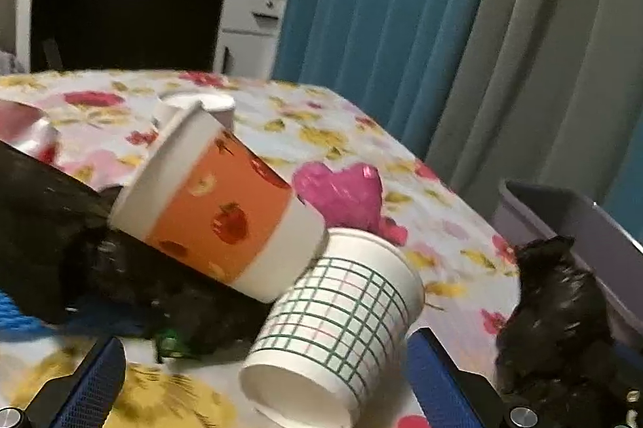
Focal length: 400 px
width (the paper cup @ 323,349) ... 2 in
